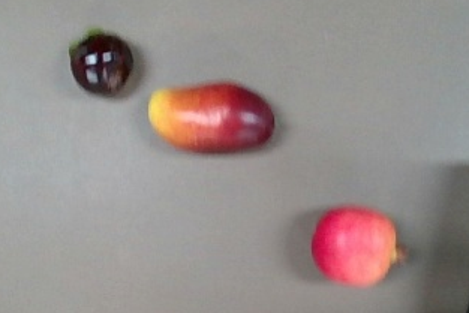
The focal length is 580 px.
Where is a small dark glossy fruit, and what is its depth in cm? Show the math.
Location: (101, 59)
Edges: (79, 40), (124, 85)
Size in the image = √((124 - 79)² + (85 - 40)²) = 64 px
Actual size ≈ 5.8 cm
Depth = focal length × actual size / size in the image = 580 × 5.8 / 64 = 52.6 cm
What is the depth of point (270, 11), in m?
0.578
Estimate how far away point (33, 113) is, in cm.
60.7
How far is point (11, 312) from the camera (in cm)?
62.8
